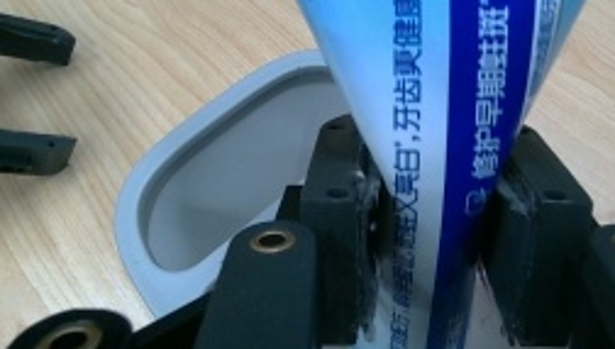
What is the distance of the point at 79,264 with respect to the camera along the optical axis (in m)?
0.257

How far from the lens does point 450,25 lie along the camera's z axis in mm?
65

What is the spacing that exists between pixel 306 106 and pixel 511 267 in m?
0.086

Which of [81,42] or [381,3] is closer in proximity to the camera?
[381,3]

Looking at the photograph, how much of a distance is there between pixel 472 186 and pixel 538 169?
0.012 meters

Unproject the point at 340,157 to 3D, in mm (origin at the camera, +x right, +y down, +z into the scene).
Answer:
(6, -3, 88)

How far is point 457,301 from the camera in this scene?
89 millimetres

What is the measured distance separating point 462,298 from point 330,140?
1.41 inches

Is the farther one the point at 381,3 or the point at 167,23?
the point at 167,23

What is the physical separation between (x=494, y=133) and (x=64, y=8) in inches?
13.09

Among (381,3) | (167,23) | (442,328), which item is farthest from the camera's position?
(167,23)

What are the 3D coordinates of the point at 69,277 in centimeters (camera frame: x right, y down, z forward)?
(-10.4, 4.5, 25.5)

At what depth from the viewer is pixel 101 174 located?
27.7cm

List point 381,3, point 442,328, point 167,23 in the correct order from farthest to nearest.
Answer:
point 167,23, point 442,328, point 381,3

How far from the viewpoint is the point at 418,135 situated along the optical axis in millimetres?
73

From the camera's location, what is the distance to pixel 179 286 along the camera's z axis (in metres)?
0.116

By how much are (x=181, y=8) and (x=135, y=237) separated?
0.227 meters

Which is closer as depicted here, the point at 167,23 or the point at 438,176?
the point at 438,176

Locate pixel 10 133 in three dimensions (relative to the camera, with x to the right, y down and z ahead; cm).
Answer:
(-13.0, -1.9, 25.4)

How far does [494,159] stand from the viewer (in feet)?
0.246

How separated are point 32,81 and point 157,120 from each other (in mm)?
84

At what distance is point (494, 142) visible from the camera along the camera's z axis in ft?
0.240

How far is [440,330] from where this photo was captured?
0.301 feet
